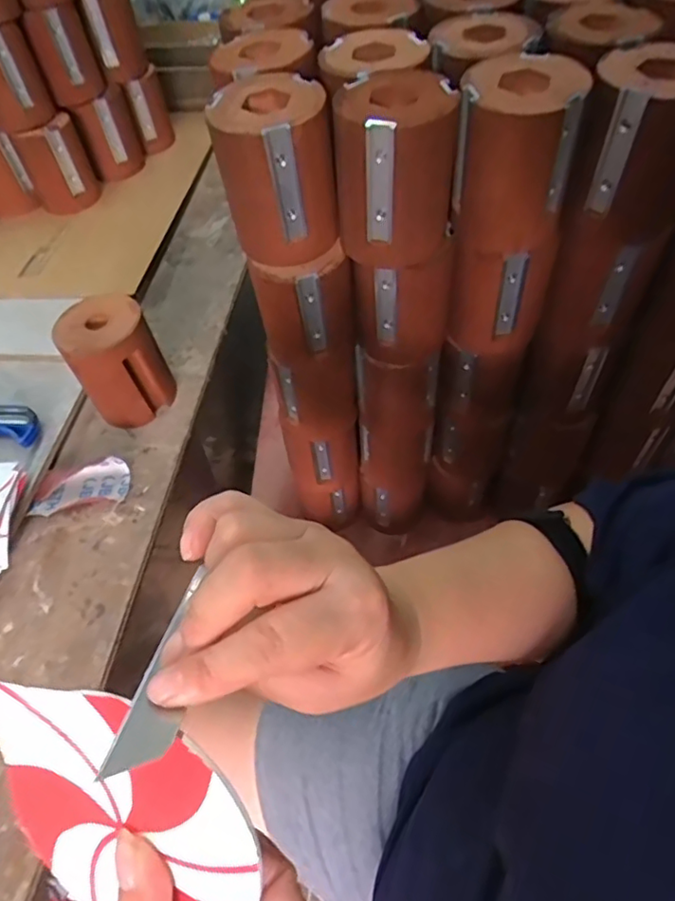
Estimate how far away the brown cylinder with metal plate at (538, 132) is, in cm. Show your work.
Edges: (515, 53), (499, 249)
Real span ≈ 13.7 cm
Span in pixels = √((515 - 499)² + (249 - 53)²) = 197 px
Focal length ≈ 580 px
Depth = focal length × real span / span in pixels = 580 × 13.7 / 197 = 40.3 cm
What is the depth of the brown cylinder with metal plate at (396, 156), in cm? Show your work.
Edges: (396, 70), (396, 269)
Real span ≈ 13.8 cm
Span in pixels = 269 - 70 = 199 px
Depth = focal length × real span / span in pixels = 580 × 13.8 / 199 = 40.2 cm
